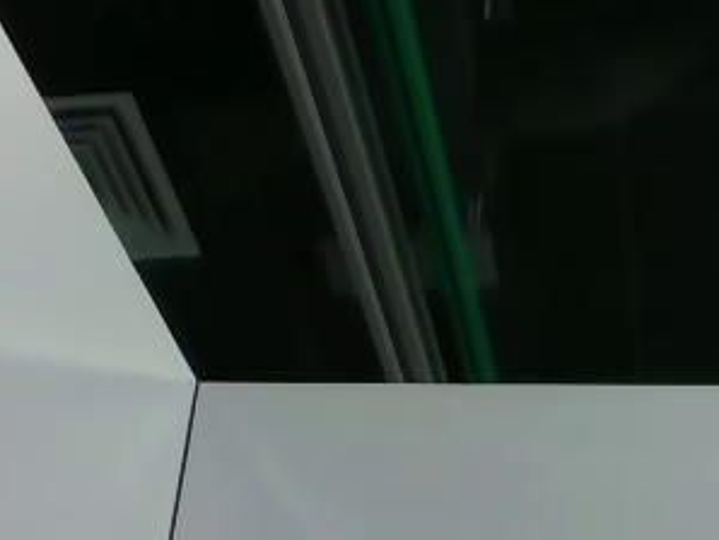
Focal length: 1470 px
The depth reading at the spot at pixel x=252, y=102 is 3.00m.
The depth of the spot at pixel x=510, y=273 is 3.70m.
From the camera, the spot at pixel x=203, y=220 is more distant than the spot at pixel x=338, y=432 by 2.23m.
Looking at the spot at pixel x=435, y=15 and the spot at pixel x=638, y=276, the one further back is the spot at pixel x=638, y=276.
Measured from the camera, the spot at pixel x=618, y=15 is 3.07m away.
